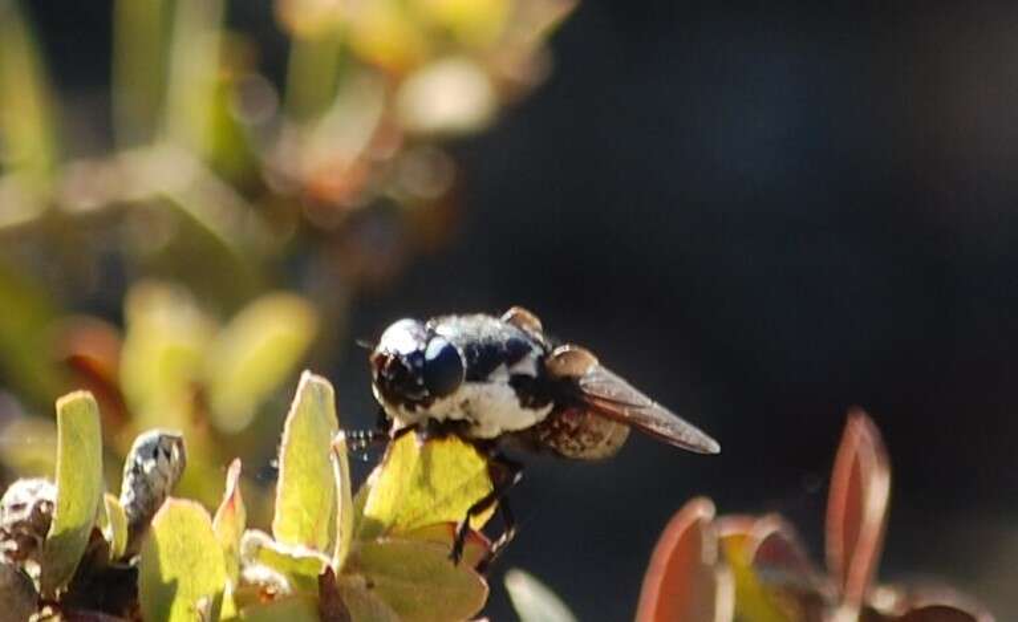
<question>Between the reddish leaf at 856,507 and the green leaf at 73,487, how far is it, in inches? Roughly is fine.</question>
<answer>They're about 2 in apart.</answer>
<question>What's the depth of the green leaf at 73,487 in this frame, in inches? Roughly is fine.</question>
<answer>It's roughly 6 in from the lens.</answer>
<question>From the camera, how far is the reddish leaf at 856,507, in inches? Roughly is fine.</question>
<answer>It's roughly 7 in from the lens.</answer>
